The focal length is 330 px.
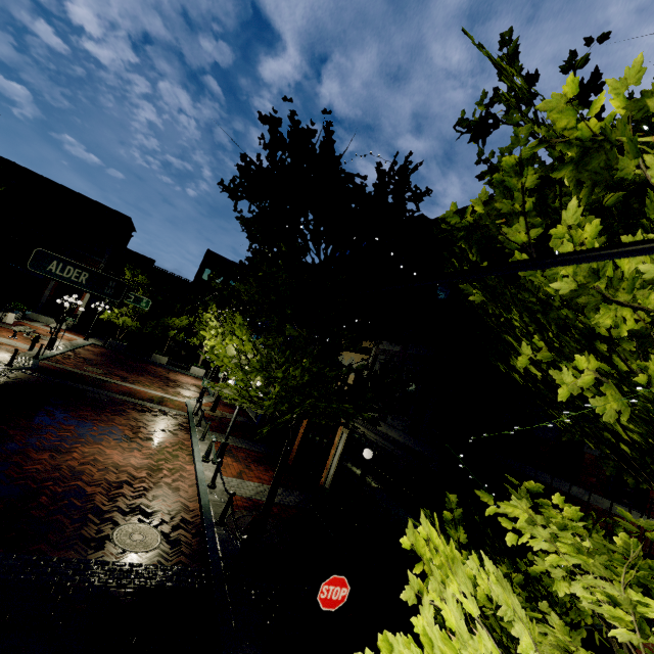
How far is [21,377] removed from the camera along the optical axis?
14.0 m

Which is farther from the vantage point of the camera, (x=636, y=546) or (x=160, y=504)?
(x=160, y=504)

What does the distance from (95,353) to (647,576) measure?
99.9ft

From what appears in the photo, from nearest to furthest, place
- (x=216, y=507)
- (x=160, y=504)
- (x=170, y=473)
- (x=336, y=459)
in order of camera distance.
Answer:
(x=160, y=504) < (x=216, y=507) < (x=170, y=473) < (x=336, y=459)

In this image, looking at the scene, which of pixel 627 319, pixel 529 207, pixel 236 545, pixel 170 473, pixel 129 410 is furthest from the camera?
pixel 129 410

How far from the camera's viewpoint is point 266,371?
299 inches

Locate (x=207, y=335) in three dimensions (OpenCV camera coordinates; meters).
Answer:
(-7.34, 0.54, 20.17)

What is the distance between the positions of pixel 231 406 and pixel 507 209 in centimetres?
2389

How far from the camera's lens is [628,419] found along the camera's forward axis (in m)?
1.86

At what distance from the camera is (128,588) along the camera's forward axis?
5.72m

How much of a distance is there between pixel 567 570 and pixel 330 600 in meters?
2.93

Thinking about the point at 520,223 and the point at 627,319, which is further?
the point at 520,223

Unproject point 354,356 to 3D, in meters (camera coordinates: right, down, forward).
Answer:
(1.23, 1.33, 14.90)

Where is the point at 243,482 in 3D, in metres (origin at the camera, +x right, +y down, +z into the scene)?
(-2.92, 5.47, 11.48)

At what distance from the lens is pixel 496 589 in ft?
5.90

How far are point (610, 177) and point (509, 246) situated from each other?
1323mm

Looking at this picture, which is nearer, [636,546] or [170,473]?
[636,546]

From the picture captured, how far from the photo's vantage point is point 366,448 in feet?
37.3

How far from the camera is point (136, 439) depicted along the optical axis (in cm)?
1205

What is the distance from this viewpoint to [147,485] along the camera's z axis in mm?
9242

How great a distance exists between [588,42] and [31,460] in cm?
1253

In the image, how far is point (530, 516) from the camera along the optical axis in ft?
5.92

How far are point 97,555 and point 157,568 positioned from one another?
3.71 ft
